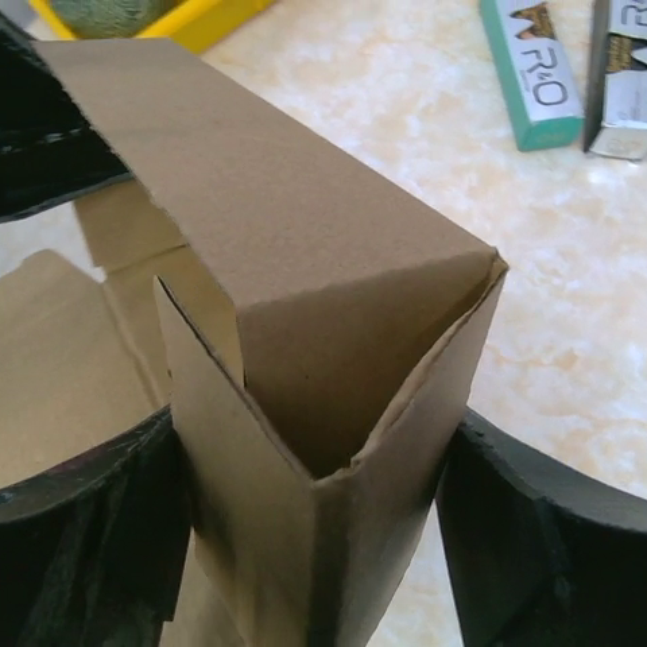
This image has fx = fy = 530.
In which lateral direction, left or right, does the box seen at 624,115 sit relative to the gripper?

right

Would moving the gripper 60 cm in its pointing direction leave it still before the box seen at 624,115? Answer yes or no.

No

